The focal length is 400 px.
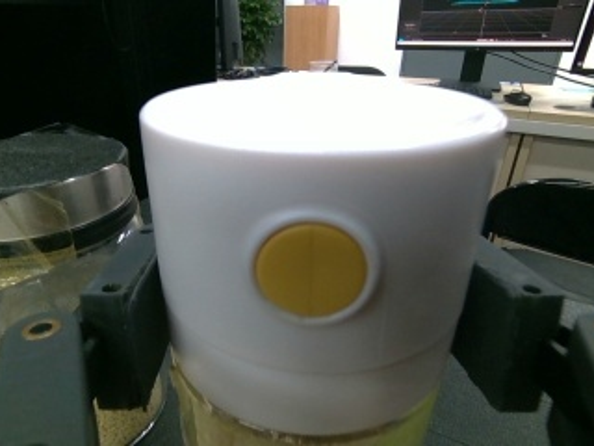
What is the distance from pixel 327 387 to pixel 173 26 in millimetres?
1415

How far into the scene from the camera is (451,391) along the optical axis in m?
0.177

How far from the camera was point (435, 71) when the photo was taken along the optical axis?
3736 mm

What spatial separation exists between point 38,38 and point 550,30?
1660mm

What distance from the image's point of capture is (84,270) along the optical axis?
108 millimetres

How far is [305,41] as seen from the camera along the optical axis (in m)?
4.263

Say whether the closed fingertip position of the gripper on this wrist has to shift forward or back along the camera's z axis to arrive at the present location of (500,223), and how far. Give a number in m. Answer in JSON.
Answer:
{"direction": "forward", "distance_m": 0.684}

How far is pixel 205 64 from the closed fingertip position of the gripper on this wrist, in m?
1.297

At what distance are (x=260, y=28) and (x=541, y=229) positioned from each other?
405.7cm

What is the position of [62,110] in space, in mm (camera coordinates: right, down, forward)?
(-758, -363, 1239)

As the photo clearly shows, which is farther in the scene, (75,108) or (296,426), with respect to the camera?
(75,108)

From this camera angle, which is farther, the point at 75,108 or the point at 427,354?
the point at 75,108

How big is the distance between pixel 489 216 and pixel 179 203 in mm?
830

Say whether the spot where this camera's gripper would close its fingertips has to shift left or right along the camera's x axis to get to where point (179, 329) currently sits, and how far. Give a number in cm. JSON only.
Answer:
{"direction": "left", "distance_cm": 2.2}

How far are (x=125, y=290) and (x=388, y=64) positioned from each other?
460.9cm

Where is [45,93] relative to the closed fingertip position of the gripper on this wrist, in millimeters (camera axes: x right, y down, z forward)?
(-778, -406, 1068)

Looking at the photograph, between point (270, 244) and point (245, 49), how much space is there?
4.562 metres

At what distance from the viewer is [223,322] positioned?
6.4 centimetres

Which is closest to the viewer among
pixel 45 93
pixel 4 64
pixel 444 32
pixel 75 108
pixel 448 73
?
pixel 4 64

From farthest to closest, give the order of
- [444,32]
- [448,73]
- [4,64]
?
[448,73] → [444,32] → [4,64]

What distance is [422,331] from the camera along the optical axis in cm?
6.8

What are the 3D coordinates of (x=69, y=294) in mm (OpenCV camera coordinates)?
(-63, 20, 106)

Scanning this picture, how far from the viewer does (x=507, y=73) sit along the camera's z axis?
1759 millimetres

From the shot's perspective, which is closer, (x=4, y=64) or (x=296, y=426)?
(x=296, y=426)

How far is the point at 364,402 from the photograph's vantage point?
0.226ft

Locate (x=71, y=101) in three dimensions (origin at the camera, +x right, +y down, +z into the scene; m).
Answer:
(-0.740, -0.400, 1.262)

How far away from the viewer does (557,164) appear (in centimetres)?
127.5
